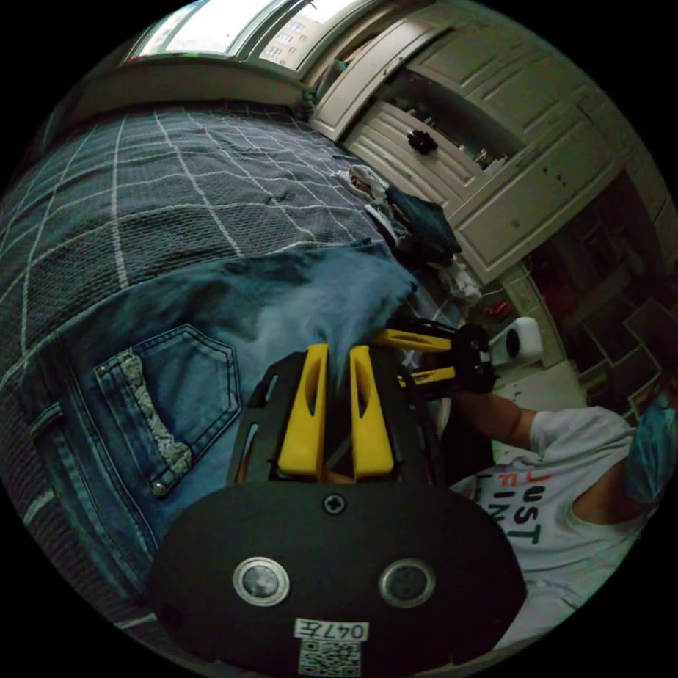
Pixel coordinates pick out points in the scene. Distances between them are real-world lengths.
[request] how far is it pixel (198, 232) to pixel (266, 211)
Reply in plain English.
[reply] From pixel (198, 232) to pixel (266, 211) it is 24.3 cm.
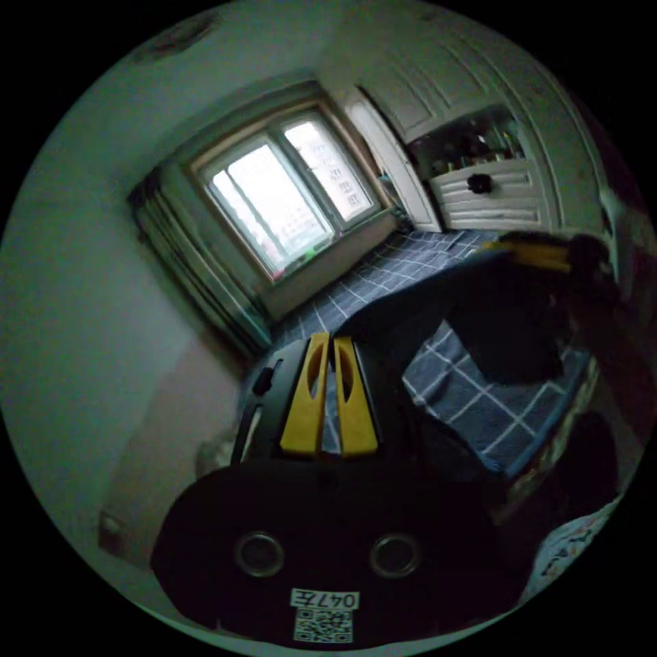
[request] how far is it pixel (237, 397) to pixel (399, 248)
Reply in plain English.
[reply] From pixel (237, 397) to pixel (399, 248) it is 265.3 cm.
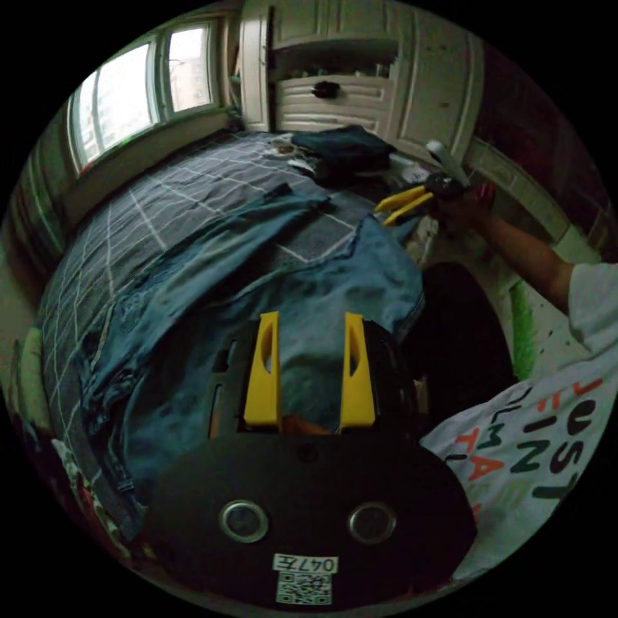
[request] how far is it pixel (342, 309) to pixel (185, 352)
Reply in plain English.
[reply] From pixel (342, 309) to pixel (185, 352) it is 31.7 cm.
